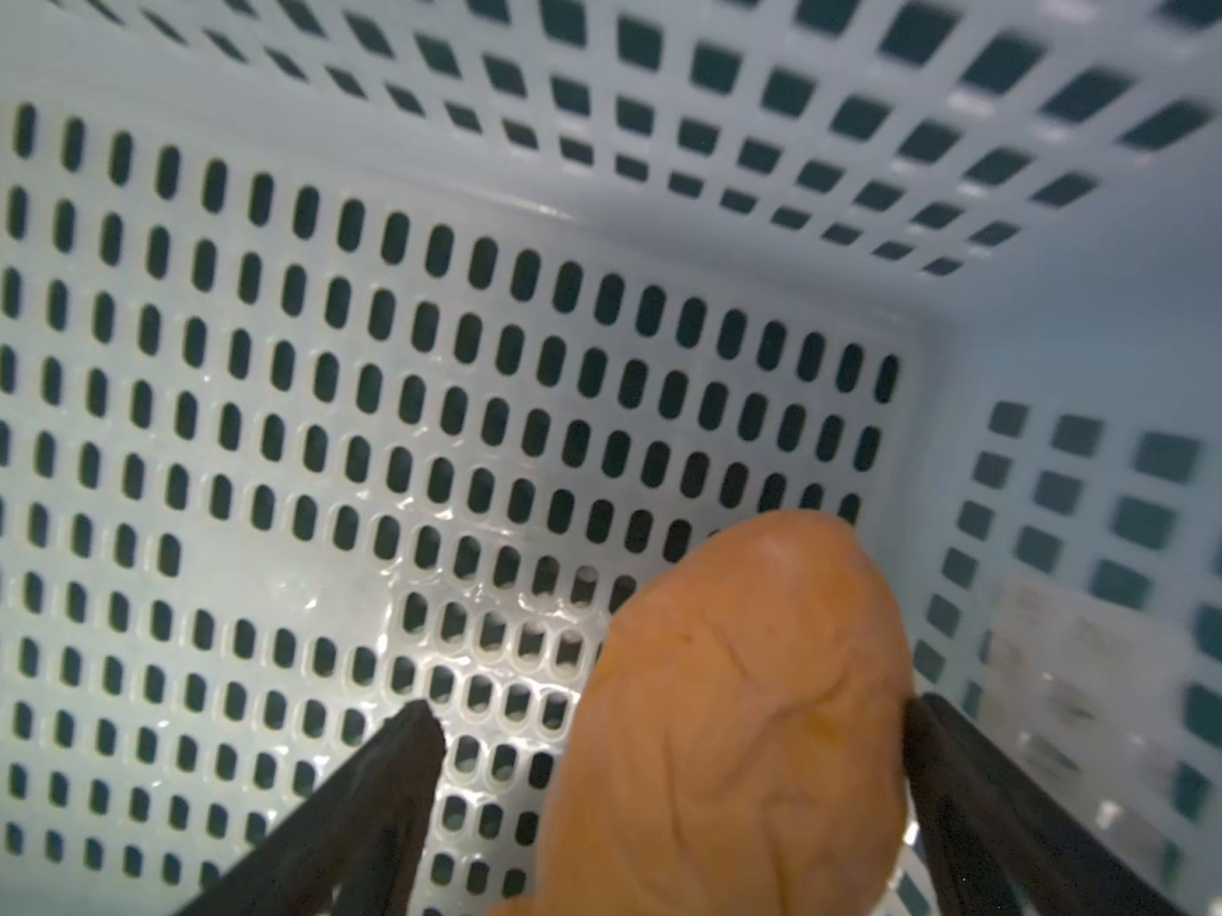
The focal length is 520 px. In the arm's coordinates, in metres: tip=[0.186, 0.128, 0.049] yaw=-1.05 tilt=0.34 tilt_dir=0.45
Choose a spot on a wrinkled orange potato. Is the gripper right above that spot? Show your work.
Wrinkled orange potato: at (739, 727)
Where the gripper would land: (663, 742)
Gap right in the image ≈ 0.012 m
Gap up in the image ≈ 0.009 m
Image right, in the arm's axes = (cos(yaw), sin(yaw)) = (cos(-1.05), sin(-1.05)) = (0.498, -0.867)
Image up, in the arm's axes = (-sin(yaw), cos(yaw)) = (0.867, 0.498)
Move = gap right * image right + gap up * image up = 0.012 * (0.498, -0.867) + 0.009 * (0.867, 0.498) = (0.014, -0.006) m
Target = tip + move = (0.186, 0.128) + (0.014, -0.006) = (0.200, 0.122) m
Distance to move = sqrt(0.014^2 + (-0.006)^2) = 0.015 m
Lined up (within 0.02 m)? 0.015 < 0.02, so yes
